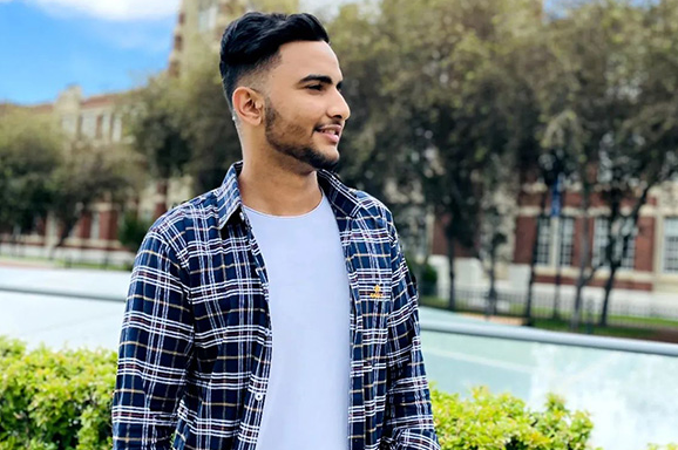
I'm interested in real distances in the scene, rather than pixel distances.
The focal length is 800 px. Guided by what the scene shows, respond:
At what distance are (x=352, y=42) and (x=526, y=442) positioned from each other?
76.0 feet

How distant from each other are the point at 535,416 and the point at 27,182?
46.1m

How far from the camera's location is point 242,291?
1802 mm

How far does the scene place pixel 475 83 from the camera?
2487cm

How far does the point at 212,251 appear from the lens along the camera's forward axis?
183 cm

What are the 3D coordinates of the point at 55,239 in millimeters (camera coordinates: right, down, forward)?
(-23213, 1194, 65628)

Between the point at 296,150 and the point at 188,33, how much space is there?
220ft

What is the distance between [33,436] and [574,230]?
37514 mm

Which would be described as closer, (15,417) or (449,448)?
(449,448)

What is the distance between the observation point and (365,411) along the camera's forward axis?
187 centimetres

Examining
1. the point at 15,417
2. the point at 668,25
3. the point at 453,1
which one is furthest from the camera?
the point at 453,1

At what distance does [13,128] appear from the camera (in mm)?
46170

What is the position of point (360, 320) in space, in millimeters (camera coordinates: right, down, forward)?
(51, 224, 1876)

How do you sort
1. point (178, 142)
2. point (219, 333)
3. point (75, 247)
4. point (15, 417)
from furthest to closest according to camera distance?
point (75, 247) → point (178, 142) → point (15, 417) → point (219, 333)

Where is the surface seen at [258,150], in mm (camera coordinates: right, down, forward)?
(-196, -181, 1941)

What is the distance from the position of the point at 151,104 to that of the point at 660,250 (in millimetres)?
23949

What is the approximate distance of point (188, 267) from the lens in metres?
1.80

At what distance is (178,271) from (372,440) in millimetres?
602

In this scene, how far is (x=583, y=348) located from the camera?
413 cm

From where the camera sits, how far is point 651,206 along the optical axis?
36345mm

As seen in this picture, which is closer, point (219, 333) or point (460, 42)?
point (219, 333)

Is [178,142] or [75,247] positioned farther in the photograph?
[75,247]

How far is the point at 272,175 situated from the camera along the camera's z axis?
1951 millimetres
